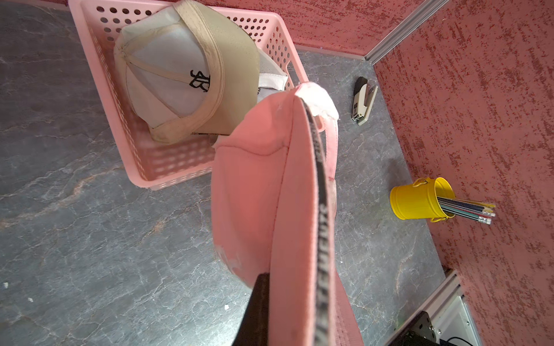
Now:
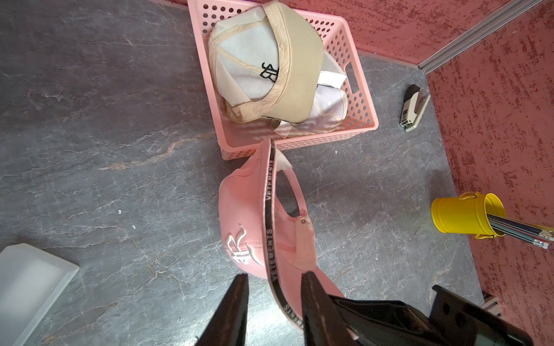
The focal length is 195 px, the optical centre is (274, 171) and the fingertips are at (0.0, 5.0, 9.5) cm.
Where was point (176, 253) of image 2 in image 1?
[97, 318]
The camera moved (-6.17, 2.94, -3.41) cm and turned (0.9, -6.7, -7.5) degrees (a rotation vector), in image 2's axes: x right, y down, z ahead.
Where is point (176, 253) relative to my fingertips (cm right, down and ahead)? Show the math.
Match in image 1: (97, 318)
Lens distortion: small
With the camera's turn undone = (97, 318) rotated by (-0.9, 6.7, 7.5) degrees = (118, 287)
Shift in x = 118 - 176 = -58 px
Pixels from centre = 118 - 274 = -156 px
Depth = (focal length · move right - pixels from centre · move ahead) / shift = (195 · (-6.17) - (-156) · (-3.41)) / (-58) = (-1203.15 - 531.96) / (-58) = -1735.11 / (-58) = 29.9 cm
Right of the camera ≈ -15.2 cm
Down from the camera ≈ 11.7 cm
Offset = (right, down, depth) - fingertips = (-15.2, 11.7, 29.9) - (0.0, 5.0, 9.5) = (-15.2, 6.7, 20.4) cm
Between the fingers? no
